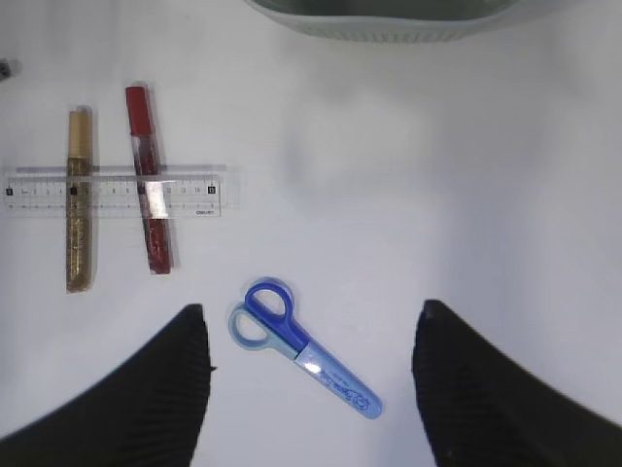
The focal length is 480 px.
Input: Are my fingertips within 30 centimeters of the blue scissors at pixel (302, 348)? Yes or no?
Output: yes
